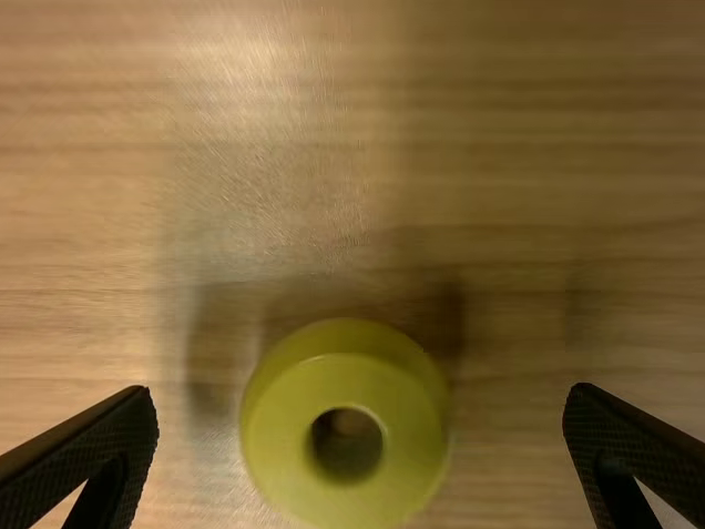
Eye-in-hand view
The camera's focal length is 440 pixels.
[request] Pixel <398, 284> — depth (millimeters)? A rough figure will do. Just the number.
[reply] 103
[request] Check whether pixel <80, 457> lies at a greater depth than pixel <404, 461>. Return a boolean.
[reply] False
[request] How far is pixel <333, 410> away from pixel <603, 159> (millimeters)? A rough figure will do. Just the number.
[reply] 83
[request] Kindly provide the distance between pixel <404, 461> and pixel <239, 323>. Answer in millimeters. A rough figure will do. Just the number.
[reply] 49
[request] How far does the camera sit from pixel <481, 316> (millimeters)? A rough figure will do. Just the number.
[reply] 104
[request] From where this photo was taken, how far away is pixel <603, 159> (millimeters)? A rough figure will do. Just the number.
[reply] 97
